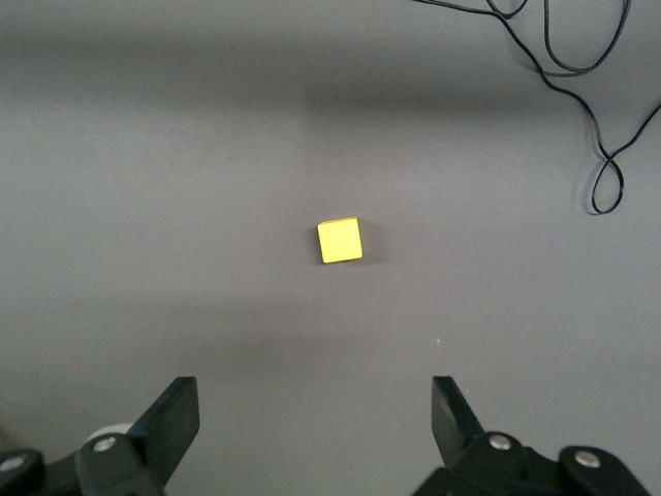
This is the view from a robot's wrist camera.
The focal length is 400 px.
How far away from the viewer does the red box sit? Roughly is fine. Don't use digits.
no red box in this image

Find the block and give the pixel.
(x=340, y=240)

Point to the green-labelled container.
not in view

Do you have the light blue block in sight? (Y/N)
N

